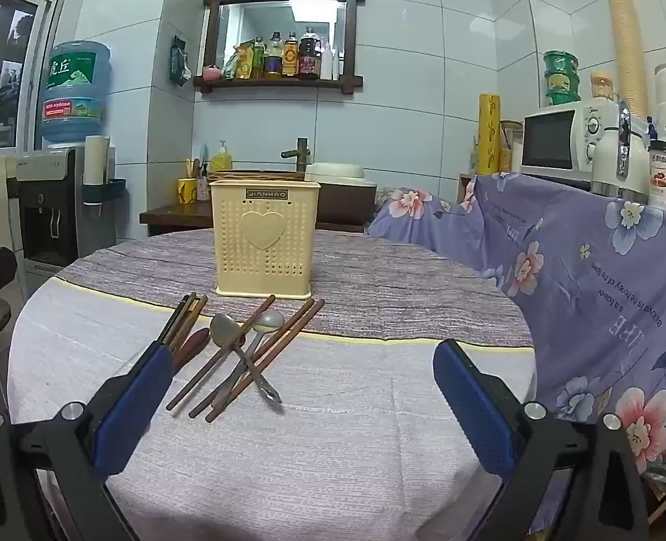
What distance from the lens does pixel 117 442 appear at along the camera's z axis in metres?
0.061

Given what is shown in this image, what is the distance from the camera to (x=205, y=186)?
1.276m

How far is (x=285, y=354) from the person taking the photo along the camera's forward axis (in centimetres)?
31.4

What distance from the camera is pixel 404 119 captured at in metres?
1.334

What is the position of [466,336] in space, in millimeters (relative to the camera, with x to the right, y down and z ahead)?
(162, 81, 363)

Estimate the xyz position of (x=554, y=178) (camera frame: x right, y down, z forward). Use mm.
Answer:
(719, -276, 831)

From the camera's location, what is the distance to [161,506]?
0.434 feet

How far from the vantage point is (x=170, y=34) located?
921 millimetres

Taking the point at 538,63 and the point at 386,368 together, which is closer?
the point at 386,368

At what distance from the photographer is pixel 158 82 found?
95.1cm

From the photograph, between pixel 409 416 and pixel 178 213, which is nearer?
pixel 409 416

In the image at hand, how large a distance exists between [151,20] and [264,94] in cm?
62.8

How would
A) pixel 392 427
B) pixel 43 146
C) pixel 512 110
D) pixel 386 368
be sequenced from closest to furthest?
pixel 392 427
pixel 386 368
pixel 43 146
pixel 512 110

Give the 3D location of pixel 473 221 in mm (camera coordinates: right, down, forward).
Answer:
(495, -163, 1054)

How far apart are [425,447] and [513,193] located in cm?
98.1

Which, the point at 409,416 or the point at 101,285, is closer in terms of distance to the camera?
the point at 409,416

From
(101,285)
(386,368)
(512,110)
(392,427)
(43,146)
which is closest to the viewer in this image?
(392,427)

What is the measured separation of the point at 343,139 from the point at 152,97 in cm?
83.5

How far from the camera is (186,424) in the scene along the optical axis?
20.4 centimetres

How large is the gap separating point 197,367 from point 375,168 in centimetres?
130.1

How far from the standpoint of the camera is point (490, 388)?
0.081m

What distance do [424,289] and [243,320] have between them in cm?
28.7

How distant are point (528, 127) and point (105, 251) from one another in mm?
1346
